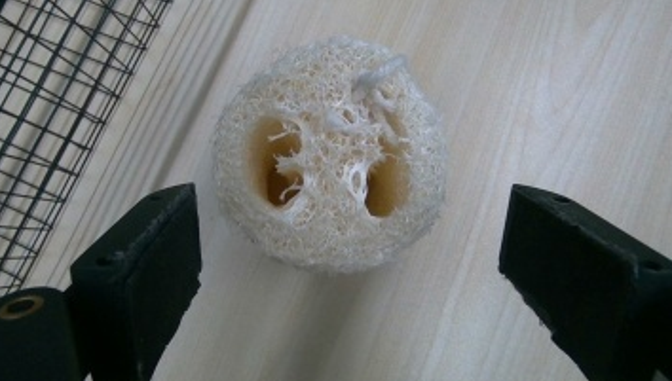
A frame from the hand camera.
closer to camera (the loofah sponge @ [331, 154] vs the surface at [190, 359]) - the loofah sponge @ [331, 154]
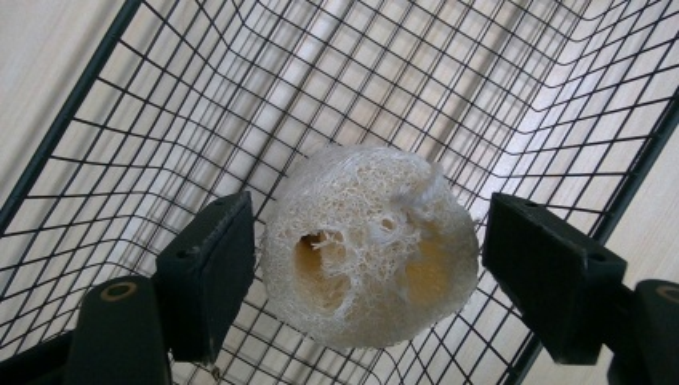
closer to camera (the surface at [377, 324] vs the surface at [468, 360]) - the surface at [377, 324]
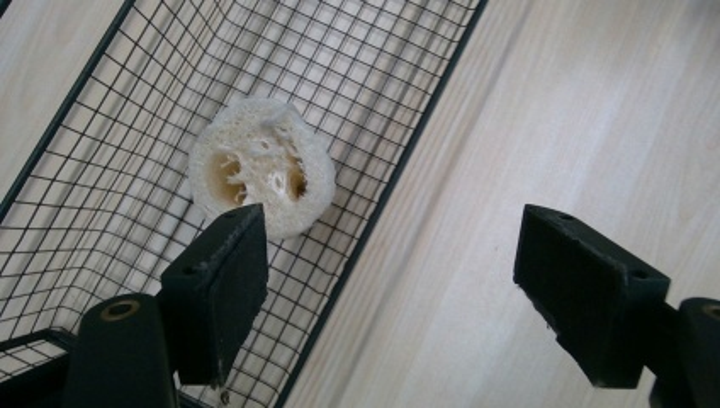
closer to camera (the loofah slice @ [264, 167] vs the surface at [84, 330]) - the surface at [84, 330]
